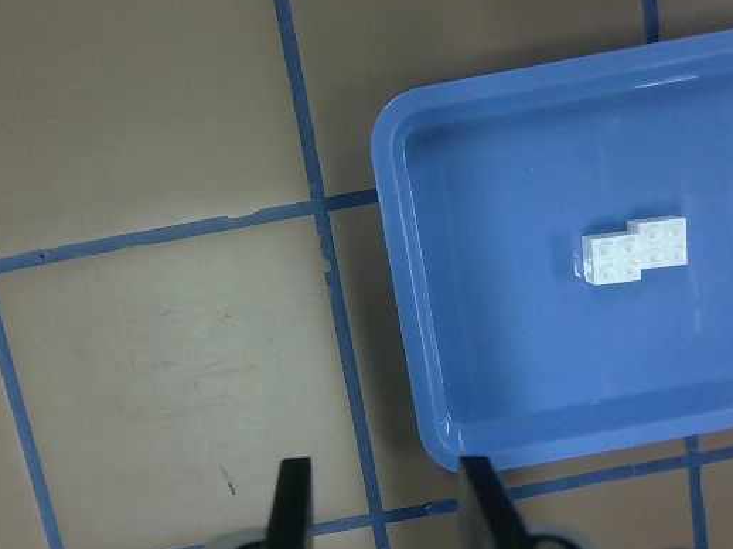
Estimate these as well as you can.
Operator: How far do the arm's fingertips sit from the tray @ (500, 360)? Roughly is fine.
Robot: ~0.33m
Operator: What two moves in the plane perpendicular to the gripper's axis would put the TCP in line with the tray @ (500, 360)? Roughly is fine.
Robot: 0.11m to the right, 0.05m down
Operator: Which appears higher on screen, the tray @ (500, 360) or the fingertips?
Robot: the tray @ (500, 360)
